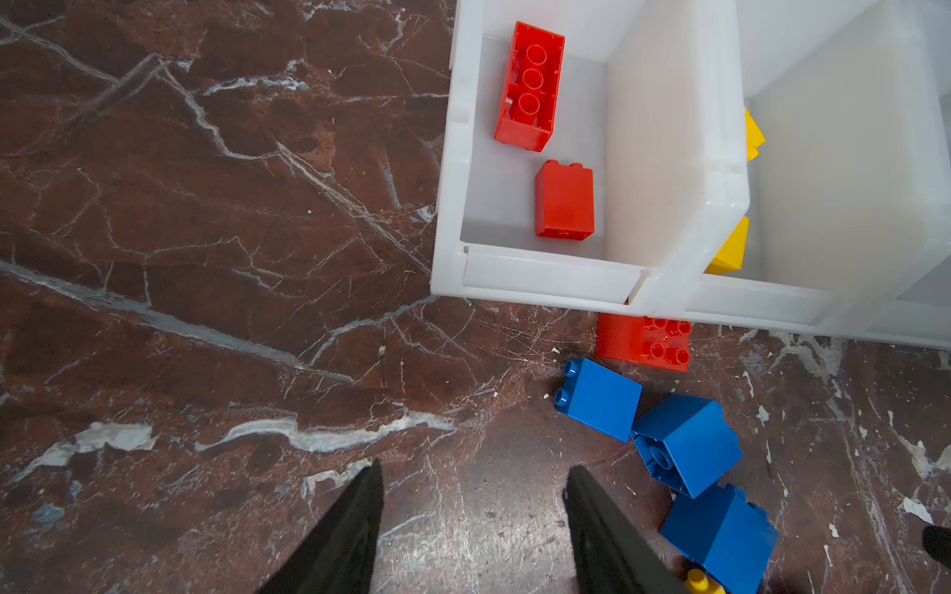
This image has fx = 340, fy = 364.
- On screen, must the small red lego @ (562, 182) move down or up to reach the blue lego @ (685, 440)? Return JSON.
- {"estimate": "down"}
- Is the small red lego @ (562, 182) less than 0.8 in wide from edge to edge? Return JSON.
- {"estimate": false}
- The location of the blue brick @ (718, 528): how do I move the small red lego @ (562, 182) there, using the camera's left/right, up/down and forward/back? Give it in inches. Count right and down and forward as positive. Return JSON.
- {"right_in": 2.9, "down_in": 6.9, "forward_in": -1.1}
